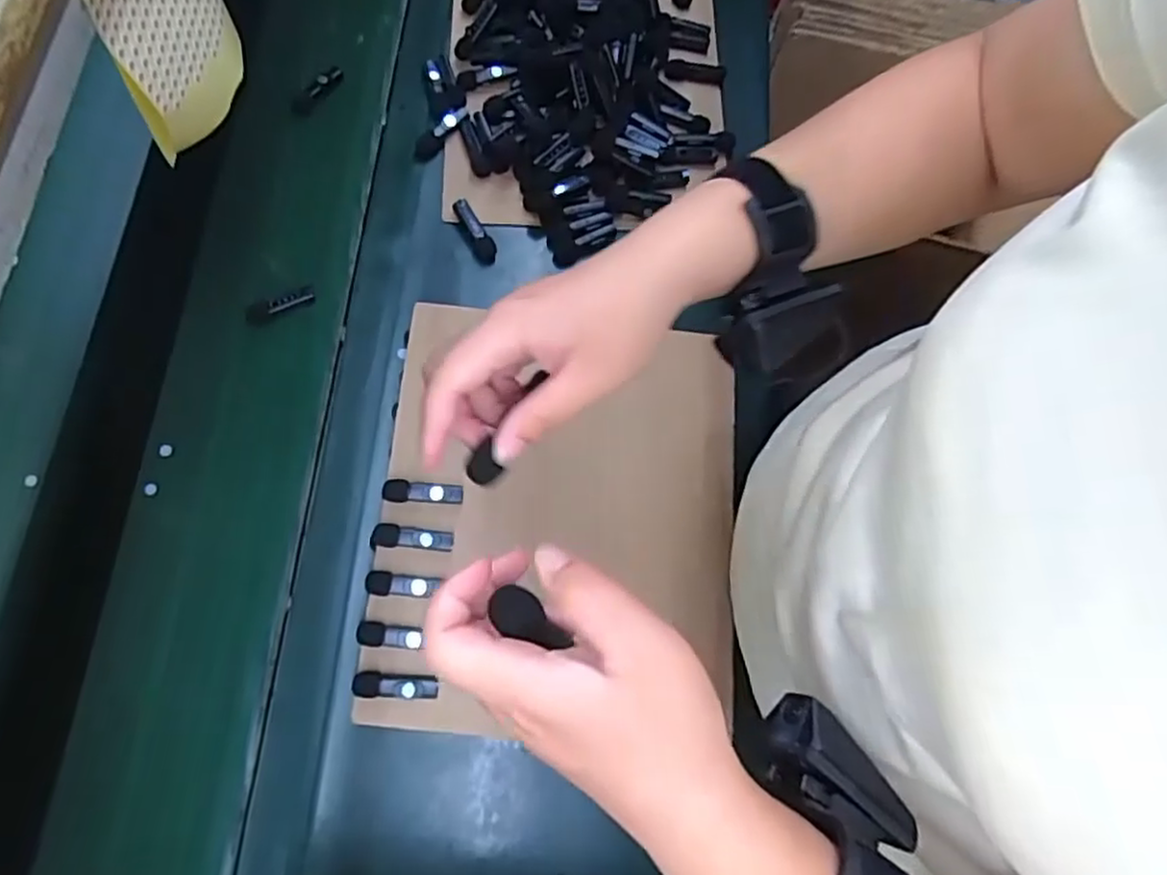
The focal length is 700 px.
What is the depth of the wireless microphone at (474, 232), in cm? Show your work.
Opposite edges: (456, 200), (493, 265)
Actual span parallel to the image plane ≈ 7.4 cm
Span in pixels = sqrt((493 - 456)^2 + (265 - 200)^2) = 75 px
Distance from the camera = focal length * actual span / span in pixels = 700 * 7.4 / 75 = 69.1 cm
